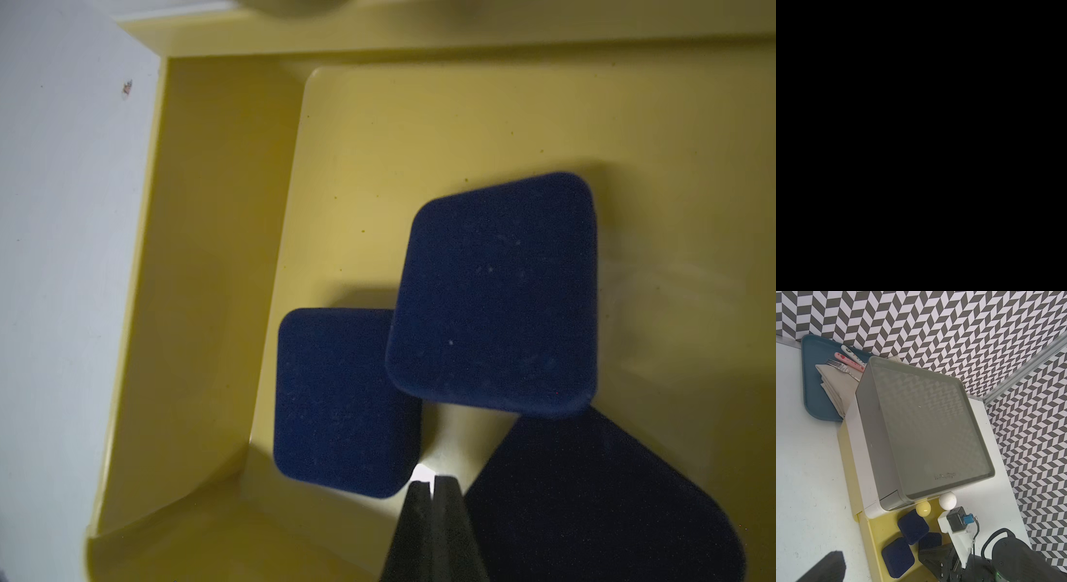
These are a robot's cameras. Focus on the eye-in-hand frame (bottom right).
how much to nudge the hand left or right for the dark blue tray seen at (814, 394)
(in mm) A rough figure will do.
Seen from the wrist camera, the dark blue tray seen at (814, 394) is offset from the fingertips by 241 millimeters left.

What's the range from the camera to the dark blue tray seen at (814, 394) (mm)? A rough figure will do.
The estimated depth of the dark blue tray seen at (814, 394) from the camera is 408 millimeters.

How far up or down in the gripper frame must the TCP shift to be aligned with the dark blue tray seen at (814, 394) (mm)? A rough figure will do.
In the wrist camera image, the vertical offset of the dark blue tray seen at (814, 394) from the gripper's pointing line is 8 millimeters up.

